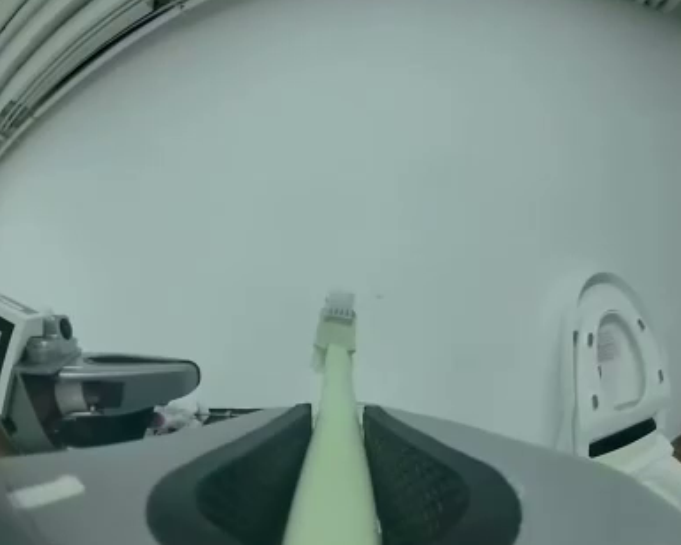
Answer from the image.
the depth at the spot at [434, 181]?
a) 79.2 cm
b) 36.9 cm
c) 365.1 cm
d) 170.1 cm
Answer: a
Give me the difference in range between the spot at [368, 292] and the handle at [335, 489], the first being farther.
a) 124.7 cm
b) 73.2 cm
Answer: b
How far into the scene is the spot at [459, 163], counting from the camera?
a) 21.0 cm
b) 10.8 cm
c) 78.3 cm
d) 40.5 cm
Answer: c
